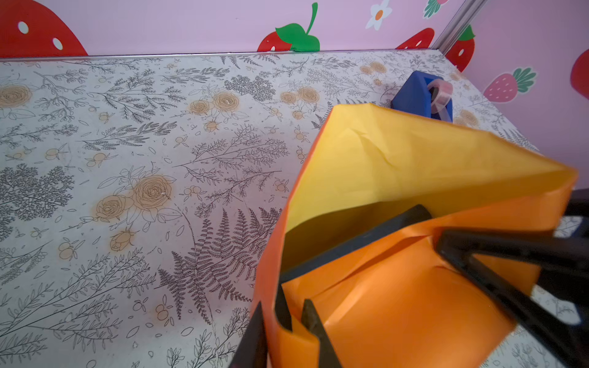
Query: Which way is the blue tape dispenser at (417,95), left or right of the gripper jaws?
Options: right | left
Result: right
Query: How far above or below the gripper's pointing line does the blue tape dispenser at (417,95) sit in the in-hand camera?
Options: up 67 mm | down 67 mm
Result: up 67 mm
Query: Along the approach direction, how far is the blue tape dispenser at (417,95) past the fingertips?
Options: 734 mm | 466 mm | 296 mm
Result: 296 mm
